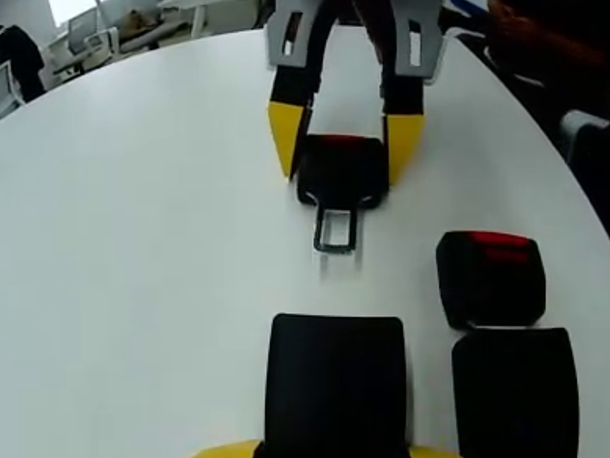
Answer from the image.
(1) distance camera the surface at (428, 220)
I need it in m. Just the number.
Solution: 0.189
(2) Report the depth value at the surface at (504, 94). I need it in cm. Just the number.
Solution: 31.5
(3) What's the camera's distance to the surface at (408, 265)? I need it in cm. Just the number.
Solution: 16.8
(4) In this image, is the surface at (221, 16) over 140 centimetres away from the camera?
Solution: Yes.
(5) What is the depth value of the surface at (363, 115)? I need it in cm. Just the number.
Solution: 26.5
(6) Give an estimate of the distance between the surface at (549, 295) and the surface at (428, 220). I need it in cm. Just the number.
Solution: 8.7
